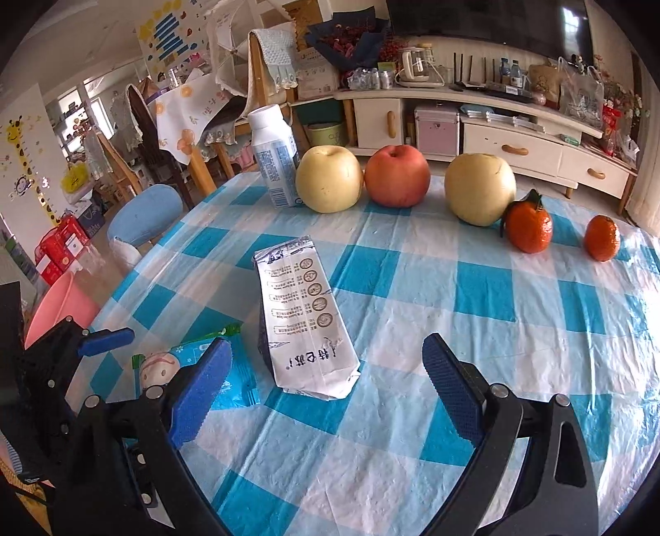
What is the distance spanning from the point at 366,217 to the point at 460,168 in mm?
119

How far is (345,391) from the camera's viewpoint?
0.141m

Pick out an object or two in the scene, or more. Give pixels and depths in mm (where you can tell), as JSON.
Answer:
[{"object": "TV cabinet", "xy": [495, 136], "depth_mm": 863}, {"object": "blue stool", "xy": [144, 215], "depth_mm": 564}, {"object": "blue wrapper", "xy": [237, 377], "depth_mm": 163}, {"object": "red apple", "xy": [396, 175], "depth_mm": 241}, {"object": "white bottle", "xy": [274, 159], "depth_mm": 273}, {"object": "pink basin", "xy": [57, 304]}]

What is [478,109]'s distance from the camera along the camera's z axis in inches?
34.05

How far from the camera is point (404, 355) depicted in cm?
16.3

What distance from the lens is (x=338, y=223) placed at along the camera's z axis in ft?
0.922

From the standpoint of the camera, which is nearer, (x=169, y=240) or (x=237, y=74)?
(x=169, y=240)

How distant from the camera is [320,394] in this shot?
0.139m

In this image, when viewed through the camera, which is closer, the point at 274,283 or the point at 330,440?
the point at 330,440

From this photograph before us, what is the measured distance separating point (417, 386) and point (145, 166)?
1886 millimetres

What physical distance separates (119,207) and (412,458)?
3503mm

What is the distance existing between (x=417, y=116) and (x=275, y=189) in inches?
40.02

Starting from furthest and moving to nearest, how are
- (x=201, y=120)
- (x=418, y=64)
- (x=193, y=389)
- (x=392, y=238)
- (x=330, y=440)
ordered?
(x=201, y=120)
(x=418, y=64)
(x=392, y=238)
(x=330, y=440)
(x=193, y=389)

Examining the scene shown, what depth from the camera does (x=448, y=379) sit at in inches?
3.28

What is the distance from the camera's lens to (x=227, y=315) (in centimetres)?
22.0

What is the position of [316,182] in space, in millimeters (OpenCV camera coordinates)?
(-10, -91, 257)

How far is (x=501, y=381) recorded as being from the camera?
0.129 m

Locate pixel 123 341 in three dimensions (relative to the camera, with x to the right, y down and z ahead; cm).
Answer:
(-18.0, 6.4, 16.4)
